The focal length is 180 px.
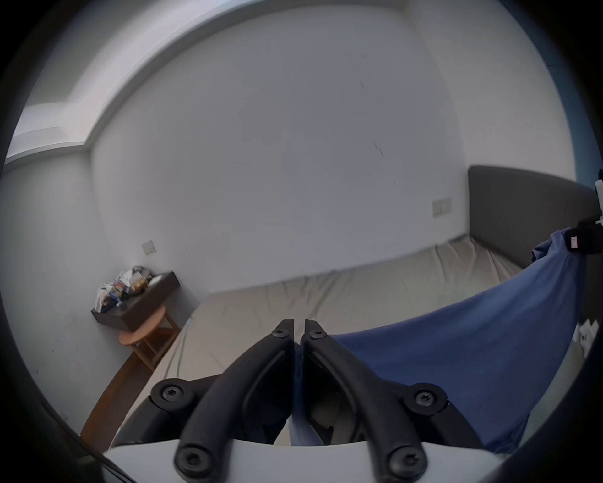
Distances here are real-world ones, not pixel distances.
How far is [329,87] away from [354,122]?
0.247 m

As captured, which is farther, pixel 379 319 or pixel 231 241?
pixel 231 241

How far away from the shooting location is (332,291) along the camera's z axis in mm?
923

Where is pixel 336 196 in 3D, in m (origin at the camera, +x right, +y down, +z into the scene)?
(0.189, -0.254, 0.948)

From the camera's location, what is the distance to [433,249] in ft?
3.147

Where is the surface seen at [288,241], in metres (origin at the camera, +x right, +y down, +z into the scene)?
(-0.077, -0.006, 1.050)

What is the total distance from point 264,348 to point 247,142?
1035 mm

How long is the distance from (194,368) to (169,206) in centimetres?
102.3

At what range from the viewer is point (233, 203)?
0.989 m

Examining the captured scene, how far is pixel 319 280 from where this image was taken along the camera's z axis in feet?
3.406

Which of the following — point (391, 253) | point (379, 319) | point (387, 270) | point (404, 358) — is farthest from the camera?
point (391, 253)

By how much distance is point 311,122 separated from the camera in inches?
32.04

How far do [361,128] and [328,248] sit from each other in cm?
71.1

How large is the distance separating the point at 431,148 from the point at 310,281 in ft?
3.654

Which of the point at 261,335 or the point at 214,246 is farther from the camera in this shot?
the point at 214,246

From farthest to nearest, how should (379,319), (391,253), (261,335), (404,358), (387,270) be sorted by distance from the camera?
(391,253) > (387,270) > (261,335) > (379,319) > (404,358)

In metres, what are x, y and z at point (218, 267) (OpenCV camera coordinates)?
(-0.574, 0.175, 1.143)

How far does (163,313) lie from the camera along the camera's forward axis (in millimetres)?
891

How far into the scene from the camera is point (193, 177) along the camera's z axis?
3.080 feet

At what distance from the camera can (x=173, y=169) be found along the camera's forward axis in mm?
920

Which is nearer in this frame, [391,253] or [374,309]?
[374,309]

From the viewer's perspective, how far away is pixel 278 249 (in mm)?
1070

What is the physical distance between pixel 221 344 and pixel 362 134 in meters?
1.295
